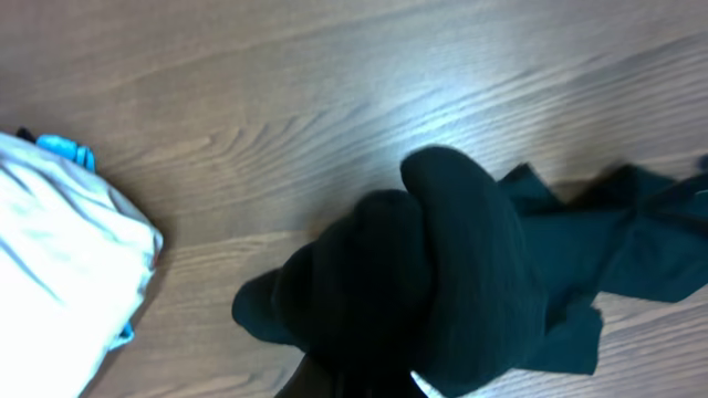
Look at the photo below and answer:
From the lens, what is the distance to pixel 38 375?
0.337m

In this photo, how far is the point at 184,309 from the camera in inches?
16.67

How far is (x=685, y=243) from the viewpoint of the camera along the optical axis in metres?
0.367

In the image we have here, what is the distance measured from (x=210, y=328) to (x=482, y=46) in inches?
17.50

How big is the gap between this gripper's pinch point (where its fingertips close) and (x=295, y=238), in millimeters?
322

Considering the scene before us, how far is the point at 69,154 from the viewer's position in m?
0.404

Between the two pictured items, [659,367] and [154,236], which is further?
[659,367]

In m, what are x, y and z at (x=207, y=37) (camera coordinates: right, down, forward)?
(-0.168, -0.185, 0.406)

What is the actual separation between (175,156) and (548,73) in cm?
42.5

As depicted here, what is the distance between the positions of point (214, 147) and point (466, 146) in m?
0.284

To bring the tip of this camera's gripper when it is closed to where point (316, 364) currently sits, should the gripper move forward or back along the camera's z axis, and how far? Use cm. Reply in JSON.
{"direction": "back", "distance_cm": 3.1}

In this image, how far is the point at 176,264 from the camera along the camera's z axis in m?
0.421

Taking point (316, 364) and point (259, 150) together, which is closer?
point (316, 364)

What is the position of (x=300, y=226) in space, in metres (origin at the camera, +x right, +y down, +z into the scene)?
(-0.063, 0.030, 0.409)

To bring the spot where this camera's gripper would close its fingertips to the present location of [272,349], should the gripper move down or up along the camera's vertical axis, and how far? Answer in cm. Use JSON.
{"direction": "down", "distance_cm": 14.2}

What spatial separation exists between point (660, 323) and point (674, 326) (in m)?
0.014

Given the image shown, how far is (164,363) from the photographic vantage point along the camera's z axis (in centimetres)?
42.9

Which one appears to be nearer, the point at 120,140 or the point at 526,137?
the point at 526,137

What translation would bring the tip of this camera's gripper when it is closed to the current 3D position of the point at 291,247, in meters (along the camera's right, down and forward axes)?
(-0.072, 0.020, 0.316)

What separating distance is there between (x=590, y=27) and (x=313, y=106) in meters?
0.307

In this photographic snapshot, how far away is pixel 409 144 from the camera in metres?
0.397

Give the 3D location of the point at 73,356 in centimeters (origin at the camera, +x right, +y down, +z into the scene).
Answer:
(-27.0, 15.0, 34.0)

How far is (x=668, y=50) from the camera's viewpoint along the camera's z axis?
1.225ft

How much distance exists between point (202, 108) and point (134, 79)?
0.295ft

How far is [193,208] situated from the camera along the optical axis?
41.7 cm

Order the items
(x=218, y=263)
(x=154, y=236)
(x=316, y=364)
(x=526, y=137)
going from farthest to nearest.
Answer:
(x=218, y=263) > (x=526, y=137) > (x=154, y=236) > (x=316, y=364)

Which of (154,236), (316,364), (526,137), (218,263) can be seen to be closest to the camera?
(316,364)
